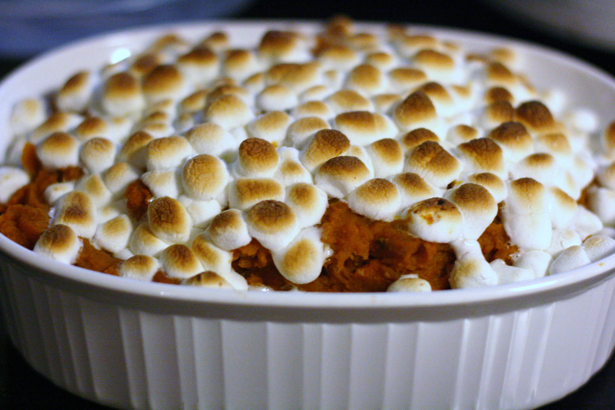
**Quick check: width of the toasted marshmallow at <527, 214>?**
About 0.5 inches

**If you measured the toasted marshmallow at <527, 214> with a tape, what would you get along its longest side?**
About 0.8 inches

**Length of the mini marshmallow at <364, 126> (longest side)?**
About 0.7 inches

